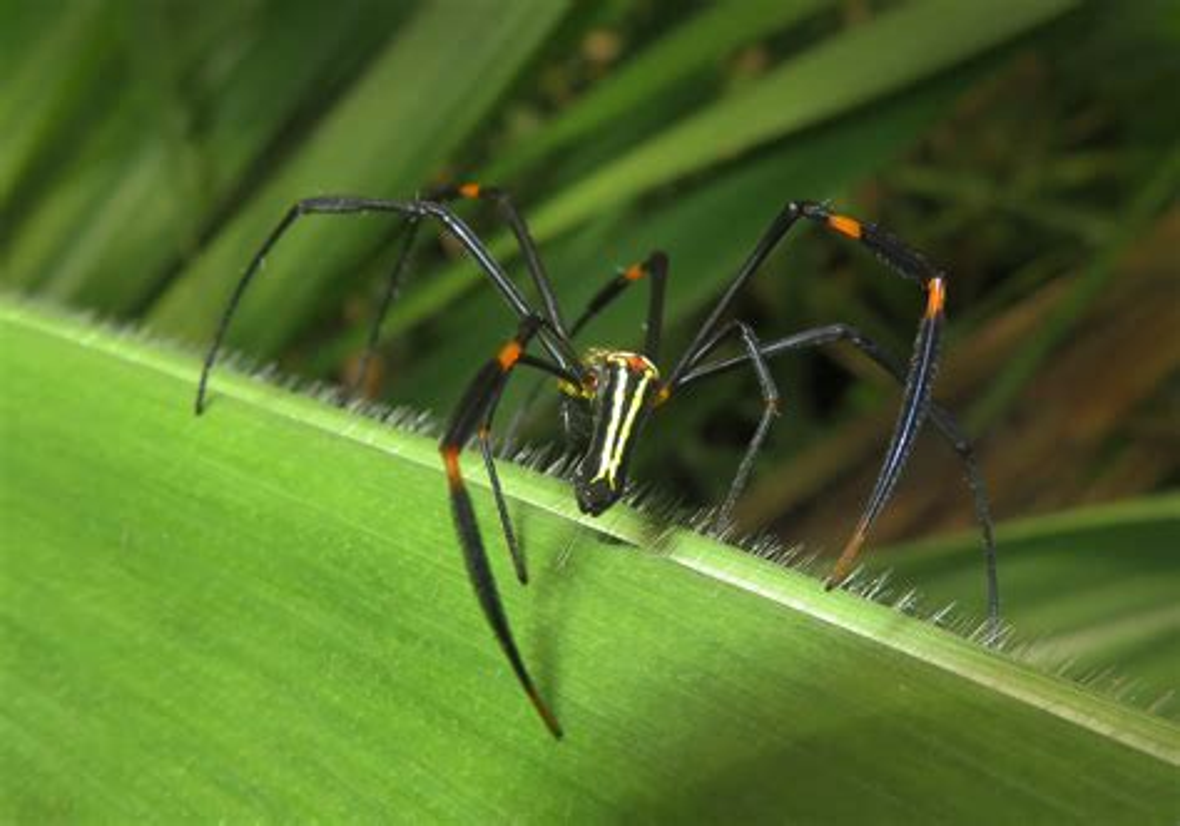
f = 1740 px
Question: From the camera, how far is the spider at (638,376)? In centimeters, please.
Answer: 17.7 centimeters

